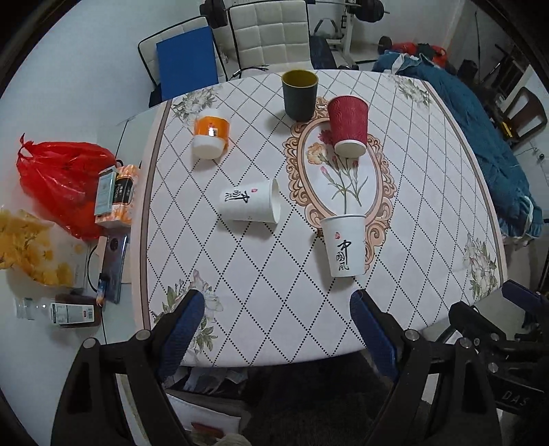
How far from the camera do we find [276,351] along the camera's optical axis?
1.007ft

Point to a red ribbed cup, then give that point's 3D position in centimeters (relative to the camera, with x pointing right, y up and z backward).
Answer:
(347, 125), at (13.1, 19.6, -33.5)

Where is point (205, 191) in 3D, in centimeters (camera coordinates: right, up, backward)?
(-13.8, 8.1, -38.7)

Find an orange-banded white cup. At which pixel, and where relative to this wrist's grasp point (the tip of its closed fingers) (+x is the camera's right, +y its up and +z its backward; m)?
[210,134], offset (-0.125, 0.221, -0.224)

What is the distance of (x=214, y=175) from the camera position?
0.395 meters

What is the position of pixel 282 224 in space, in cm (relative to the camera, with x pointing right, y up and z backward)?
(1.0, 1.5, -36.0)

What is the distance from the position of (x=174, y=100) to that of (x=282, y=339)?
665 mm

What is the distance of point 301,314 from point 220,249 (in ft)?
0.579

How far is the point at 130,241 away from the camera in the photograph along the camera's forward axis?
14.72 inches

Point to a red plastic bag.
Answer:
(62, 178)

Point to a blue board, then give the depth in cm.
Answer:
(187, 65), 69.2 cm

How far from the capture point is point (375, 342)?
0.076 metres

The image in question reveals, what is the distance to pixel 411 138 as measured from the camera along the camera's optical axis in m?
0.388

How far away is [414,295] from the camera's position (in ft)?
1.014

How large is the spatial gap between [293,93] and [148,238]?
1.331 ft

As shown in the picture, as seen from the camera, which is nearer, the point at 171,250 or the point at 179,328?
the point at 179,328

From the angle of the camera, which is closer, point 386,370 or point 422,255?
point 386,370

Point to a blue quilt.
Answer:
(474,120)

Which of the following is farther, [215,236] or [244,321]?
[215,236]

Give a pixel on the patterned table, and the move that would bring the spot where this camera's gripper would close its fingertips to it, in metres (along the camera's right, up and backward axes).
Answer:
(261, 295), offset (-0.024, -0.068, -0.202)

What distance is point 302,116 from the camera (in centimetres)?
39.7

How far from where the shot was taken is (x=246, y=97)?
447 mm

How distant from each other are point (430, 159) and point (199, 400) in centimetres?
99.3
